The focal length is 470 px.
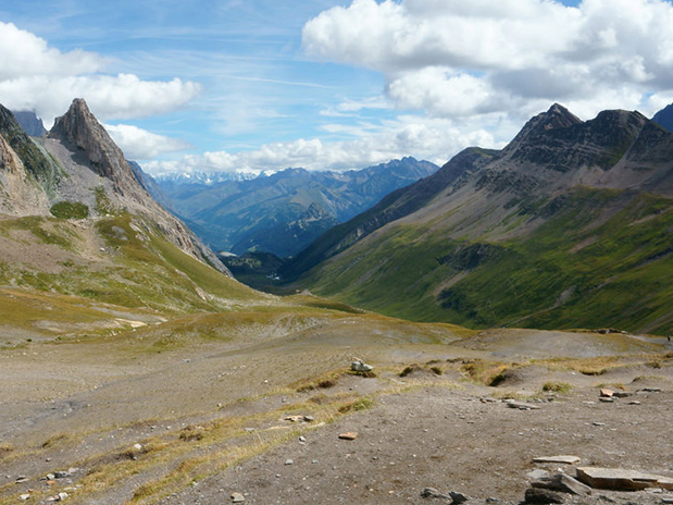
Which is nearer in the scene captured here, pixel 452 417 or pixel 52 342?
pixel 452 417

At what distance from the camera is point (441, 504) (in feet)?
46.8

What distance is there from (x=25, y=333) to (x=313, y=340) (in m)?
47.4

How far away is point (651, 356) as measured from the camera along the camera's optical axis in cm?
5196

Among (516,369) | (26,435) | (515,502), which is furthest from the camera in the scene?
(516,369)

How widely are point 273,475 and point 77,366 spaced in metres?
50.9

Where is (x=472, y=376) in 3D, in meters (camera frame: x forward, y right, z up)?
(42.71, 12.17, -11.11)

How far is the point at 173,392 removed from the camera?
44.1 meters

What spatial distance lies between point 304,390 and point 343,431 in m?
15.1

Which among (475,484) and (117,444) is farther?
(117,444)

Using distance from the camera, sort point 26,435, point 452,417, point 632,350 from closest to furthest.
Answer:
1. point 452,417
2. point 26,435
3. point 632,350

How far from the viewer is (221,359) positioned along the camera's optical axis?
2396 inches

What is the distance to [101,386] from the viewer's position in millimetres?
48447

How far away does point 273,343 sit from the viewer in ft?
247

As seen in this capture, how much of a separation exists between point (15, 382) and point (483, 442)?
4759 cm

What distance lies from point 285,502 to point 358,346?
53.9 metres

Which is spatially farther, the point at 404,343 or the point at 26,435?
the point at 404,343

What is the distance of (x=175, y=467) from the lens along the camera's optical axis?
21.7 m

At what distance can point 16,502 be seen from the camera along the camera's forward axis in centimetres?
2059

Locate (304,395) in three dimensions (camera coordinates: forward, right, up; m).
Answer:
(36.49, -2.44, -11.03)

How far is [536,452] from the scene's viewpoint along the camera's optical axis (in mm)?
18500

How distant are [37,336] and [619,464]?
8500 cm

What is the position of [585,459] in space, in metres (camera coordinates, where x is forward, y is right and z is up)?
(17.28, 8.99, -7.50)
